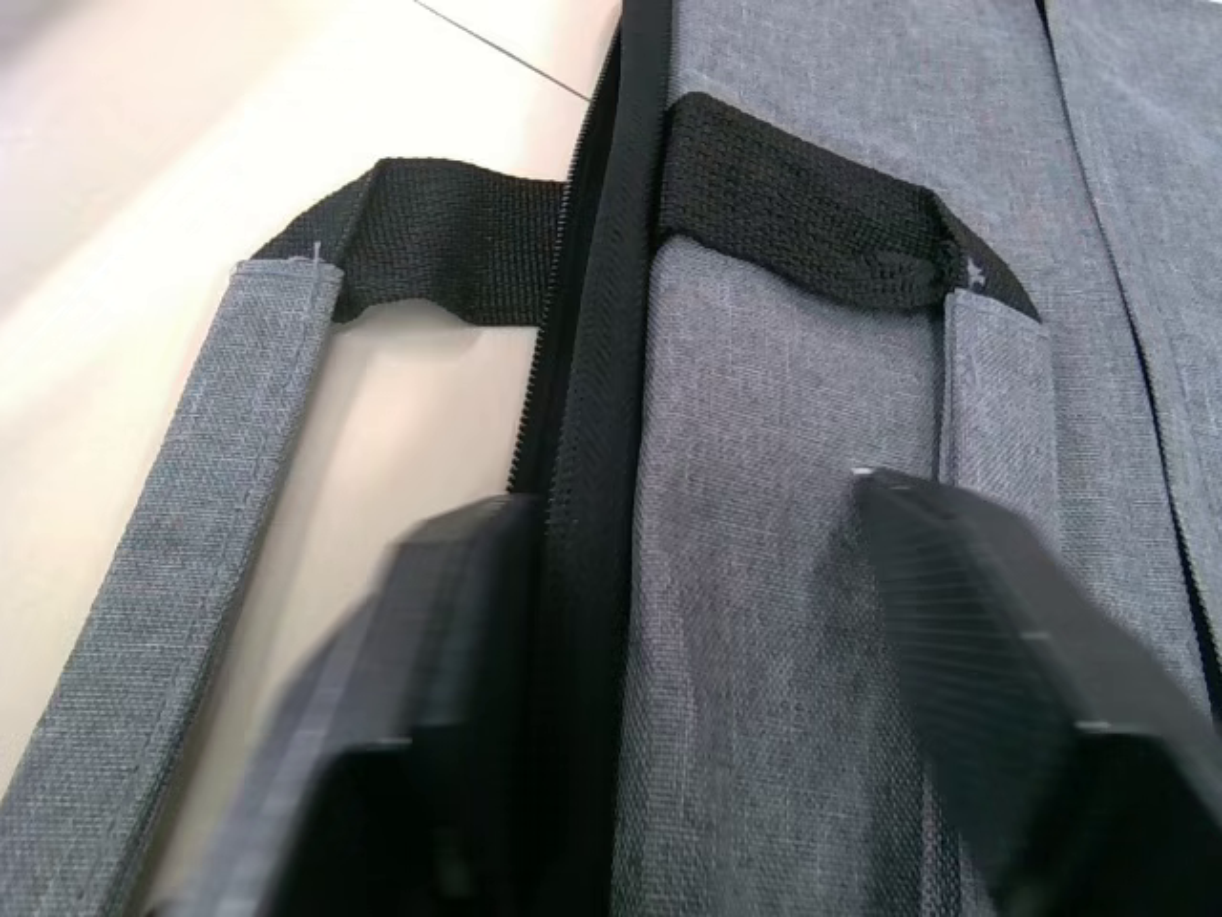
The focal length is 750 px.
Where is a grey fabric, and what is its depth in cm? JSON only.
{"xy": [79, 812], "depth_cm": 7.2}
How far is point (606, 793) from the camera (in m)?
0.075
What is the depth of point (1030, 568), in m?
0.067
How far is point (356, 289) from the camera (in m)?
0.117
